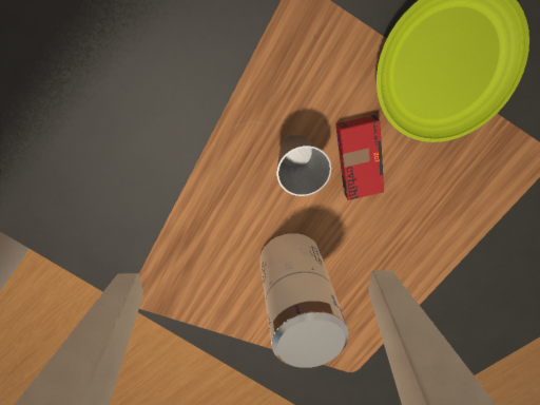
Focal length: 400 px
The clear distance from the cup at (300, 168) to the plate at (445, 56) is 6.7 cm.
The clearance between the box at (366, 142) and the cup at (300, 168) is 2.3 cm.
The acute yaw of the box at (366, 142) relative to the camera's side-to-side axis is 79 deg.
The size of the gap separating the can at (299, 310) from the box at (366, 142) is 6.0 cm.
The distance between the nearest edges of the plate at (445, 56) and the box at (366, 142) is 0.6 cm.
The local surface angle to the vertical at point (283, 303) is 0 deg.
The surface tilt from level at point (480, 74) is 0 deg.
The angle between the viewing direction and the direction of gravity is 31 deg.
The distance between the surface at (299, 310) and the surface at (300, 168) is 13.0 cm.
